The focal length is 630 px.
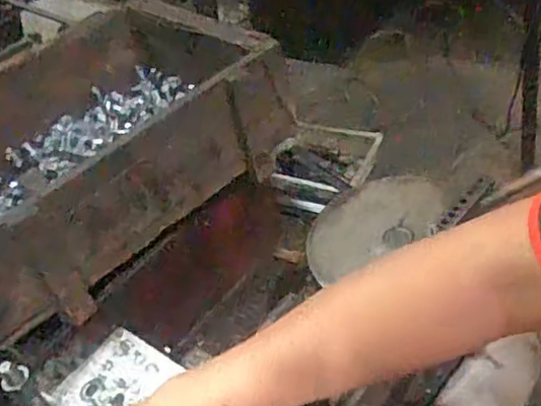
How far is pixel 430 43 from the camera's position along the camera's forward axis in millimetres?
893

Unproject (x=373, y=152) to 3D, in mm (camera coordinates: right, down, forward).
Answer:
(159, -78, 956)

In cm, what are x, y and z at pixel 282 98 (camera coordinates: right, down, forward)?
(1.6, -12.2, 73.3)

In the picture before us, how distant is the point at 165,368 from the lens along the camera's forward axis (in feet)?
1.779

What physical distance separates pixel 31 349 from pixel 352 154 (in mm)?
547

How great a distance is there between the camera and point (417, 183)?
0.710 m

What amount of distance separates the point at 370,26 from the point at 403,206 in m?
0.309

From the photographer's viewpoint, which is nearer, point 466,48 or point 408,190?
point 408,190

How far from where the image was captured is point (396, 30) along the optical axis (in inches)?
34.15

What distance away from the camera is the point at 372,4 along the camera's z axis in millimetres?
819

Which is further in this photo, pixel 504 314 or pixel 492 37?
pixel 492 37

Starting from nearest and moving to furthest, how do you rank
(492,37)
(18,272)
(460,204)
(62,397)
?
(62,397), (18,272), (460,204), (492,37)

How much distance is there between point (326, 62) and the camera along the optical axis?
935 millimetres

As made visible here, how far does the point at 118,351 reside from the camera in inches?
22.03

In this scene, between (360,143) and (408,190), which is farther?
(360,143)

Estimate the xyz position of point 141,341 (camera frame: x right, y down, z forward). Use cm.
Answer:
(-11.1, 12.0, 56.0)

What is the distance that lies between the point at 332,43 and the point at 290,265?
1.065 ft

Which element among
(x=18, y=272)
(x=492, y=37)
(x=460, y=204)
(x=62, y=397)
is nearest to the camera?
(x=62, y=397)

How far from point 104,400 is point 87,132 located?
0.358 m

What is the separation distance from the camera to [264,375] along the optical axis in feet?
1.196

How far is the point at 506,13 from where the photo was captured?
825 mm

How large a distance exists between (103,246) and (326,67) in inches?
18.21

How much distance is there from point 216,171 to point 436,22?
386mm
